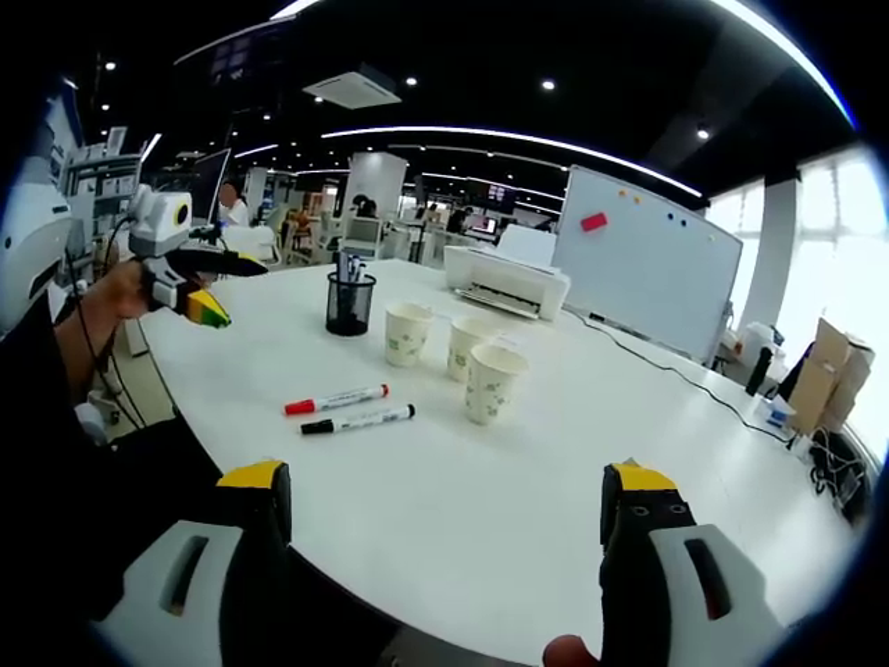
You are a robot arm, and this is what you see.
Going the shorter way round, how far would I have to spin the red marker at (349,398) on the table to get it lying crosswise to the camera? Approx. 41°
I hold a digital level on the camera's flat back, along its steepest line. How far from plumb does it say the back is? Approx. 21°
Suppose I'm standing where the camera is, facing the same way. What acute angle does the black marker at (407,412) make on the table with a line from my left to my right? Approx. 35°
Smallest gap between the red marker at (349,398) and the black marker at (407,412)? Approx. 2.7 cm
